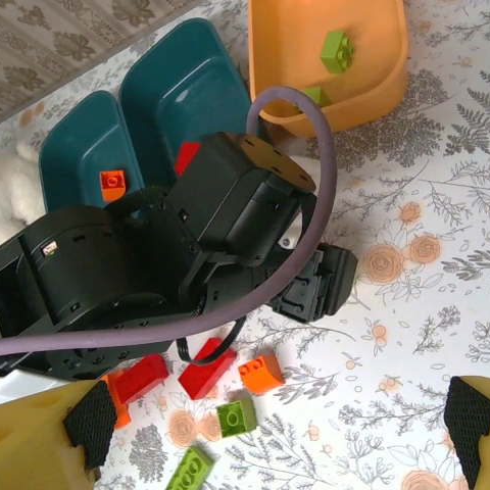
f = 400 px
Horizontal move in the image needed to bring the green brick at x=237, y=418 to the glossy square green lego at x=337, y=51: right.
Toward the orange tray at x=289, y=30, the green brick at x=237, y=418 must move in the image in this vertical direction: up.
